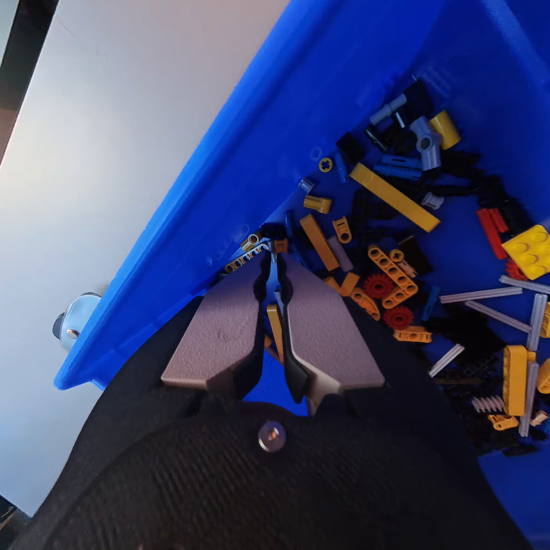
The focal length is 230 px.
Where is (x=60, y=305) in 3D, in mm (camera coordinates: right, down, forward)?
(-240, 34, 258)

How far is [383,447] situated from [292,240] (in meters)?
0.126

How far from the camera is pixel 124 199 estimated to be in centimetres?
17.9

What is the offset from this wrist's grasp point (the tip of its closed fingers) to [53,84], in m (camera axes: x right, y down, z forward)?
(-0.148, -0.113, 0.002)

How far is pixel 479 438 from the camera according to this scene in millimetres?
182

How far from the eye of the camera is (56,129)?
0.552ft

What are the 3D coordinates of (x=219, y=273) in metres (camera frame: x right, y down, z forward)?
(-0.043, -0.001, 0.177)

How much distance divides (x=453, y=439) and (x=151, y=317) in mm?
143

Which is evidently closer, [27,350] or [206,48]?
[206,48]

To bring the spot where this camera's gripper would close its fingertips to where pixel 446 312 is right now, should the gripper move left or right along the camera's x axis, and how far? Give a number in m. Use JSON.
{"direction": "right", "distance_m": 0.114}

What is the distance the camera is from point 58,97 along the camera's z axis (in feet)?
0.518

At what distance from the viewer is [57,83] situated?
0.154 meters

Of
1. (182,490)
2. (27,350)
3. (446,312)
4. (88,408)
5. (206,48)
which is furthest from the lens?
(88,408)

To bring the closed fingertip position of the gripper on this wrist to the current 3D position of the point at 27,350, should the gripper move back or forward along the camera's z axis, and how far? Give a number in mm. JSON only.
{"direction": "forward", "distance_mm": 168}

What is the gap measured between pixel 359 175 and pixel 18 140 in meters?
0.257

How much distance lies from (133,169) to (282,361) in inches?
7.48

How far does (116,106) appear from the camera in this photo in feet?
0.496

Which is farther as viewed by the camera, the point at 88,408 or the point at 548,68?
the point at 88,408

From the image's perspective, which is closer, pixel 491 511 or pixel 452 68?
pixel 491 511

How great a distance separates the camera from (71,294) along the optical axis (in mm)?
244

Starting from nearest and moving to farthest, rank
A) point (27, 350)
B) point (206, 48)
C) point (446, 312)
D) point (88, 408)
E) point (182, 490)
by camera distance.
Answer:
1. point (182, 490)
2. point (206, 48)
3. point (446, 312)
4. point (27, 350)
5. point (88, 408)

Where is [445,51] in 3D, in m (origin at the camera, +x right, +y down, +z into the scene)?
(0.068, -0.089, 0.092)

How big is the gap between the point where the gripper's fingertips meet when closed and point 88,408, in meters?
0.415

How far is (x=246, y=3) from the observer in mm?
114

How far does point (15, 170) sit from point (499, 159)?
33.5 centimetres

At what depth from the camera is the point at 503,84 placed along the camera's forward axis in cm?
7.9

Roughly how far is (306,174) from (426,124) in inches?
2.37
